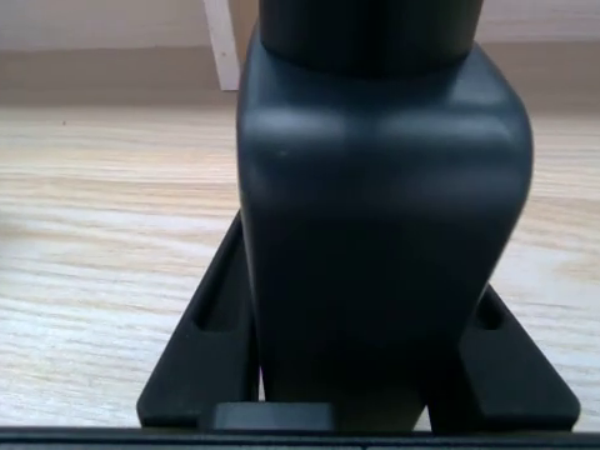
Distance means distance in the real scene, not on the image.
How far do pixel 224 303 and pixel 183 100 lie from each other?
0.917 ft

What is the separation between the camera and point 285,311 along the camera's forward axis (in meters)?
0.07

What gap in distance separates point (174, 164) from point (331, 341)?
220 mm

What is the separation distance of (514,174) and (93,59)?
1.508ft

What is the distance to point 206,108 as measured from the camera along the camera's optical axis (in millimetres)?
316

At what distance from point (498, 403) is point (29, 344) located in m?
0.18

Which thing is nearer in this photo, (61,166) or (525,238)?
(525,238)

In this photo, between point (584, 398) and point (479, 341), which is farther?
point (584, 398)

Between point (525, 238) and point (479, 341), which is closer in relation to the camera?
point (479, 341)

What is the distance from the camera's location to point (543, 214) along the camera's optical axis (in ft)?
0.67

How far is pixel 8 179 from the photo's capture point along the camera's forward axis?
0.883 feet

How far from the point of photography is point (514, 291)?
173 mm

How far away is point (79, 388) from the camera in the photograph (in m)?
0.16

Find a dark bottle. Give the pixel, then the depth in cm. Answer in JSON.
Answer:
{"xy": [381, 175], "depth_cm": 4.9}

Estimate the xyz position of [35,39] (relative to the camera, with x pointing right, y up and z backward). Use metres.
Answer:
(-0.284, 0.199, -0.440)

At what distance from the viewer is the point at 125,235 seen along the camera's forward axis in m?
0.22

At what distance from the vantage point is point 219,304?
0.286 feet

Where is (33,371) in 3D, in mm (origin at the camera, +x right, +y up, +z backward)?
(-108, -59, -166)
